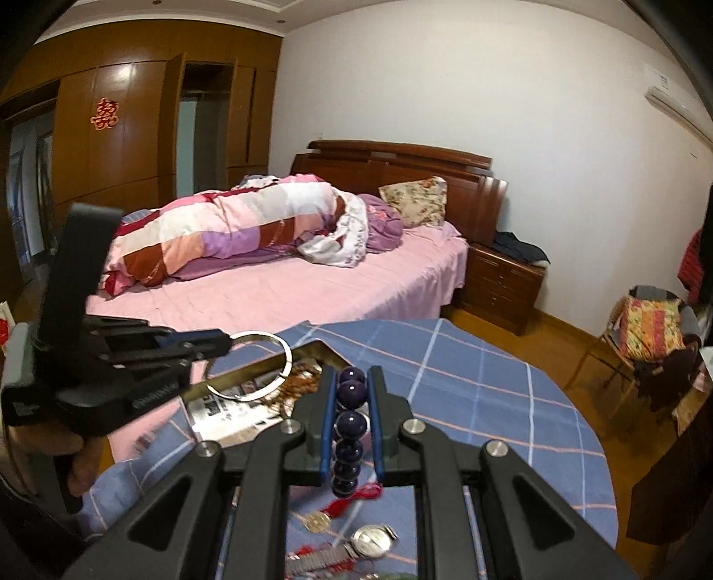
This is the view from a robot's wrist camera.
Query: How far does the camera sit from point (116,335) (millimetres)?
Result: 137 millimetres
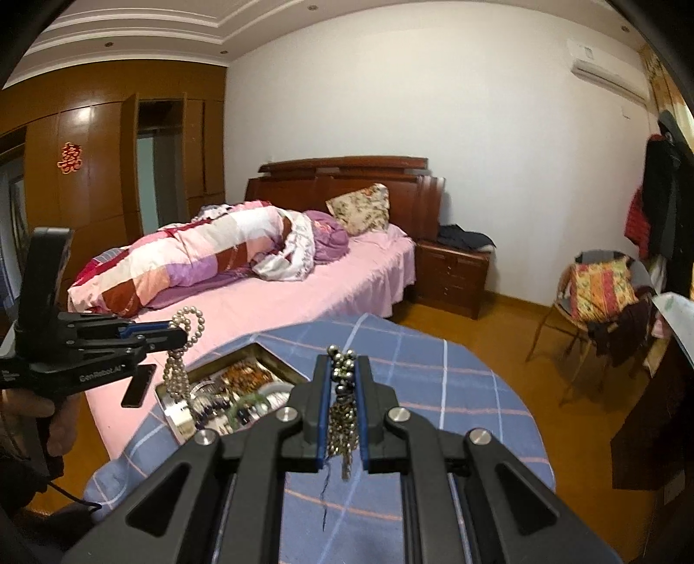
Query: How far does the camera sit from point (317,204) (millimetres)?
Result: 2198 millimetres
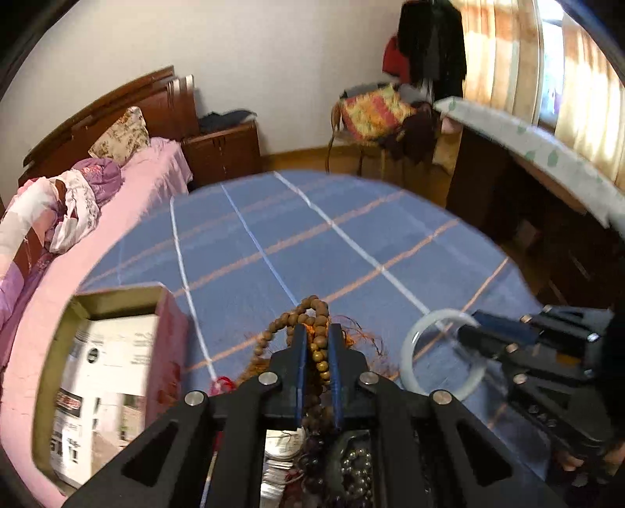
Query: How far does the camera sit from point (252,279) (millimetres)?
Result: 236 millimetres
